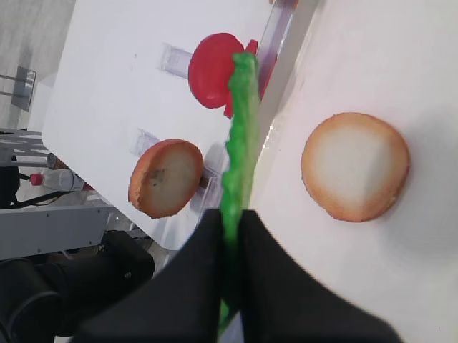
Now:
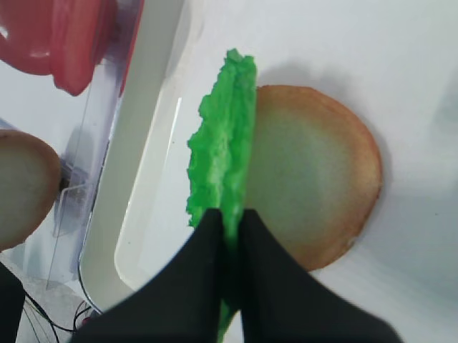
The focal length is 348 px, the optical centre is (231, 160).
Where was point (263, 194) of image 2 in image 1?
[338, 175]
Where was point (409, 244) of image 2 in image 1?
[429, 205]
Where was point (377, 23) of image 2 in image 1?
[406, 81]
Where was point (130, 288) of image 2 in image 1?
hidden
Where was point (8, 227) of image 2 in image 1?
[173, 200]
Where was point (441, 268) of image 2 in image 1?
[448, 218]
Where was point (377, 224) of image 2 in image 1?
[409, 194]
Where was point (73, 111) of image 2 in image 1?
[212, 134]
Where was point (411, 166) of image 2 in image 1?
[428, 158]
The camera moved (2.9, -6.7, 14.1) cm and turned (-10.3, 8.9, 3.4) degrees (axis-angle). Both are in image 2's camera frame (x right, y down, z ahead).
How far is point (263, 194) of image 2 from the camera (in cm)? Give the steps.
In image 1: (338, 175)
Lens distortion: small
With the camera's turn undone = (338, 175) rotated by (10.3, -8.9, -3.4) degrees = (281, 108)
Shift in y = 108 - 194 = -86 px
Pixels from centre = 108 - 160 = -52 px
Depth = (focal length · move down - pixels from centre · move ahead) / shift = (348 · (-6.7) - (-52) · 14.1) / (-86) = (-2331.6 - (-733.2)) / (-86) = -1598.4 / (-86) = 18.6 cm
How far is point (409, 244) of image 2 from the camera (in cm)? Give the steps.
In image 1: (429, 205)
Lens distortion: small
With the camera's turn undone = (429, 205) rotated by (10.3, -8.9, -3.4) degrees = (362, 132)
Shift in y = 132 - 244 = -112 px
Pixels from centre = 132 - 160 = -28 px
Depth = (focal length · move down - pixels from centre · move ahead) / shift = (348 · (-6.7) - (-28) · 14.1) / (-112) = (-2331.6 - (-394.8)) / (-112) = -1936.8 / (-112) = 17.3 cm
